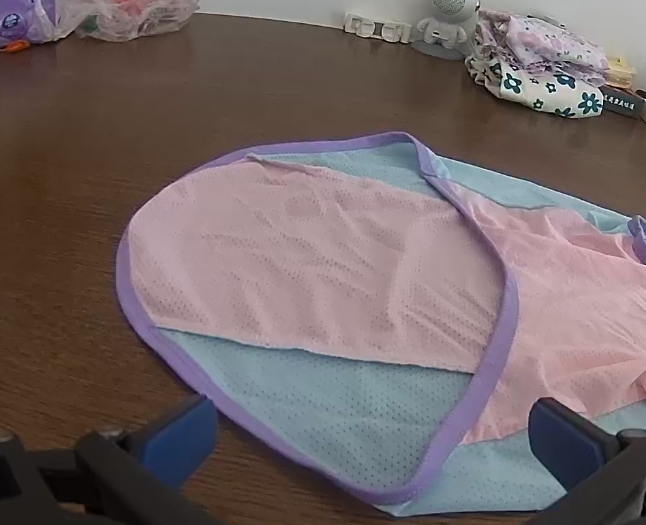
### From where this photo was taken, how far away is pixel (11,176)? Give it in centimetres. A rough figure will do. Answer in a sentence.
From the viewpoint of this photo, pixel (11,176) is 32 cm away.

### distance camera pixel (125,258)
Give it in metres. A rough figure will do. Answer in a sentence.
The estimated depth of pixel (125,258) from the camera is 0.26 m.

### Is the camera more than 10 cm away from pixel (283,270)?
Yes.

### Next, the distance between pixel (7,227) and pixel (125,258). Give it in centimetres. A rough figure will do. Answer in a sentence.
Measured point to point, pixel (7,227) and pixel (125,258) are 10 cm apart.

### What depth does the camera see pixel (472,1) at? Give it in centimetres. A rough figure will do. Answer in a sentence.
Pixel (472,1) has a depth from the camera of 65 cm.

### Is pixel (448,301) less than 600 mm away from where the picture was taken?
Yes.

